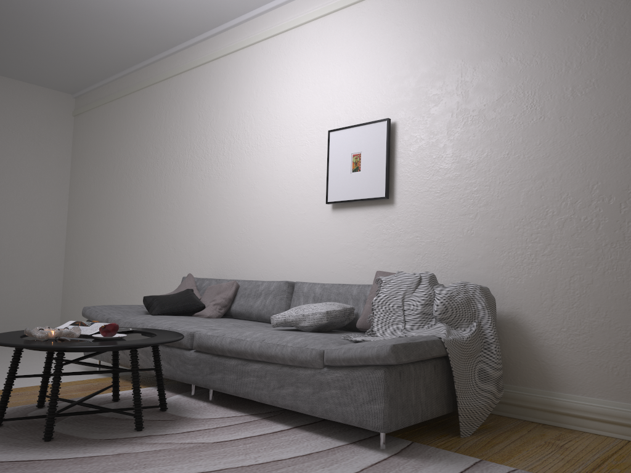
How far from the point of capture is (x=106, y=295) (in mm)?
6534

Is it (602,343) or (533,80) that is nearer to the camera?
(602,343)

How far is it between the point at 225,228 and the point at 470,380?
2.98 m

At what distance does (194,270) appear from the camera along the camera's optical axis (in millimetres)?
5379

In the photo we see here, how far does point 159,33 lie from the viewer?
5532 mm

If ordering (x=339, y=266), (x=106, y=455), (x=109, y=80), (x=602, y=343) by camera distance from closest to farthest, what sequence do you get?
(x=106, y=455), (x=602, y=343), (x=339, y=266), (x=109, y=80)

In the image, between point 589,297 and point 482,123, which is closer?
point 589,297

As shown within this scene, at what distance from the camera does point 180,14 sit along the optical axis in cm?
511

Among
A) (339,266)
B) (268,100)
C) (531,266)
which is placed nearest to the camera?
(531,266)

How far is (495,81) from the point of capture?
134 inches

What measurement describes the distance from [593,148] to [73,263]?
6490 millimetres

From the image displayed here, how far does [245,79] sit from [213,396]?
3007mm

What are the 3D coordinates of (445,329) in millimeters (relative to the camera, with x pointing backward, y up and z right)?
(-2806, -477, 558)

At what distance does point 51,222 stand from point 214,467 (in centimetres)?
619

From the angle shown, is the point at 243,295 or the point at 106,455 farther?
the point at 243,295

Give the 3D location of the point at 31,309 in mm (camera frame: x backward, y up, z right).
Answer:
(-7059, -936, -3959)

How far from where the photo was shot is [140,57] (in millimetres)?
6163

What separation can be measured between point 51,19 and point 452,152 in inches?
166

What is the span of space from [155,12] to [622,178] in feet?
14.0

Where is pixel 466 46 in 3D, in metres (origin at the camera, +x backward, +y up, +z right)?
(-3.57, 1.25, 0.84)

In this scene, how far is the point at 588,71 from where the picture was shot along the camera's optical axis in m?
3.04

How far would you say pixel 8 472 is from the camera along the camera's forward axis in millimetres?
2059

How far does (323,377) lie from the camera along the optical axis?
2.63 m
